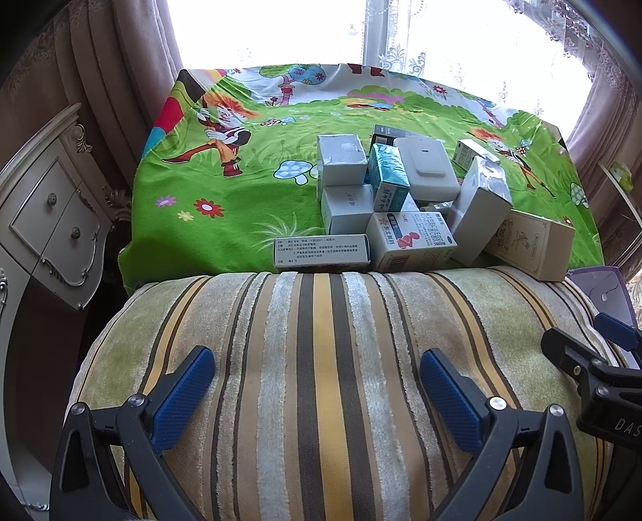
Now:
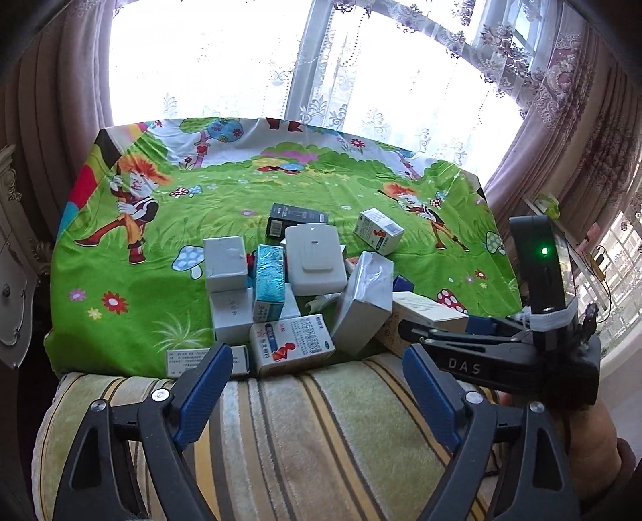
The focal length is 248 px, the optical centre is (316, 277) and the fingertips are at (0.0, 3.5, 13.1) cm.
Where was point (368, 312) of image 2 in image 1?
[490, 205]
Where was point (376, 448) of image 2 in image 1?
[512, 345]
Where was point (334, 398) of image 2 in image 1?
[466, 289]
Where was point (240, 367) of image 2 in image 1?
[361, 256]
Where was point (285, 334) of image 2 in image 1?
[408, 224]
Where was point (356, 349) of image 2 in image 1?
[470, 259]
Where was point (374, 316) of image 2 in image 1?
[495, 211]
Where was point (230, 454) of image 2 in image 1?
[361, 339]
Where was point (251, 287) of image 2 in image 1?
[368, 183]
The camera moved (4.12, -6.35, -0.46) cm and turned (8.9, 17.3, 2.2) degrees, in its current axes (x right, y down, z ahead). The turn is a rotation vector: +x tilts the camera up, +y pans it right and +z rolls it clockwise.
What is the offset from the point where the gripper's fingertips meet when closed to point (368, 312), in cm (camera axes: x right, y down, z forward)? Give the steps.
Same point in image 1: (490, 205)
Lens distortion: too large to triangulate
Estimated depth ≈ 20.2 cm
Right of the camera ≈ 4.4 cm
Down from the camera ≈ 3.0 cm
Offset = (right, down, depth) - fingertips = (4.4, 3.0, 20.2) - (0.0, 3.5, 13.1) = (4.4, -0.5, 7.1) cm
Between the fingers? no
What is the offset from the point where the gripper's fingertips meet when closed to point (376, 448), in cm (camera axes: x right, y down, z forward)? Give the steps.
Same point in image 1: (512, 345)
Lens distortion: too large to triangulate
Estimated depth ≈ 13.2 cm
Right of the camera ≈ 4.0 cm
Down from the camera ≈ 11.3 cm
Offset = (right, down, depth) - fingertips = (4.0, 11.3, 13.2) - (0.0, 3.5, 13.1) = (4.0, 7.8, 0.1) cm
Between the fingers? no
